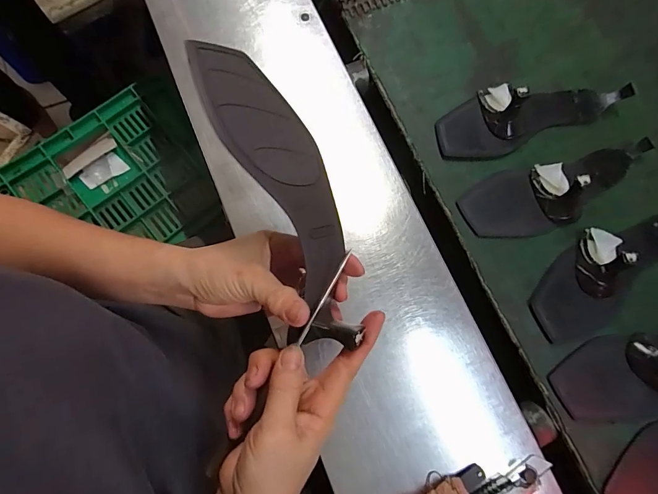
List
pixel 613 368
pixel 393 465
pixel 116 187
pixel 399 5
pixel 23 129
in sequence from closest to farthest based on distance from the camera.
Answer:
pixel 393 465 < pixel 613 368 < pixel 399 5 < pixel 116 187 < pixel 23 129

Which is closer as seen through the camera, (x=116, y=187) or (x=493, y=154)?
(x=493, y=154)

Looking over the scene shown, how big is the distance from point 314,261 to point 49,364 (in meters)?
0.160

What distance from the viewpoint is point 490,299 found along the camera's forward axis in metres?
0.407

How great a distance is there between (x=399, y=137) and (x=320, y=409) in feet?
1.088

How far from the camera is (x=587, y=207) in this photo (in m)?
0.433

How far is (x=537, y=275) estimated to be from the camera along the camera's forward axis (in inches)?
16.31

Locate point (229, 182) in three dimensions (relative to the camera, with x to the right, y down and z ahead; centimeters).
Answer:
(-11.1, -7.1, 40.4)

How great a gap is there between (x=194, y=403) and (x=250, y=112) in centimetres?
24.8

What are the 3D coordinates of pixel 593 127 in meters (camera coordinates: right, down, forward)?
(0.337, -0.152, 0.464)

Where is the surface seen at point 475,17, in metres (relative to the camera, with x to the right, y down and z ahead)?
(0.200, -0.313, 0.496)

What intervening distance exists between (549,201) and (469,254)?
0.115m

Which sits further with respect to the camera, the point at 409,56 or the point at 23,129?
the point at 23,129

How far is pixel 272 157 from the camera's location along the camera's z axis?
24.9 cm

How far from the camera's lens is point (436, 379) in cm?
36.0

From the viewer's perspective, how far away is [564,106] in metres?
0.469

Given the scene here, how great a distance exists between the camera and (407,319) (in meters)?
0.375

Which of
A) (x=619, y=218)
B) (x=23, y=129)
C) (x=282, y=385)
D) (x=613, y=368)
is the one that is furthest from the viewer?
(x=23, y=129)

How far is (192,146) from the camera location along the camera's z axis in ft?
2.227

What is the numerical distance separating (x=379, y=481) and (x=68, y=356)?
0.937ft

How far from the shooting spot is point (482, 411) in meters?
0.358

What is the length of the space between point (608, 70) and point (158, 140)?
71.5 cm

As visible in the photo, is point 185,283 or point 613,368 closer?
point 185,283
